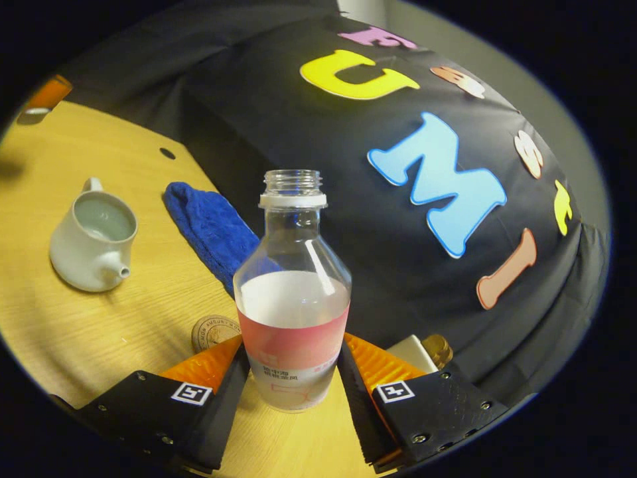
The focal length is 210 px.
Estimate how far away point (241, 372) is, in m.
0.097
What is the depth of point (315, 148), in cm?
49.4
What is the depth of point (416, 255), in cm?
45.4
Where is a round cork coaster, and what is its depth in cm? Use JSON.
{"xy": [214, 329], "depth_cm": 21.6}
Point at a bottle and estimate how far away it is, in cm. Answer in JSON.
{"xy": [291, 277], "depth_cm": 8.4}
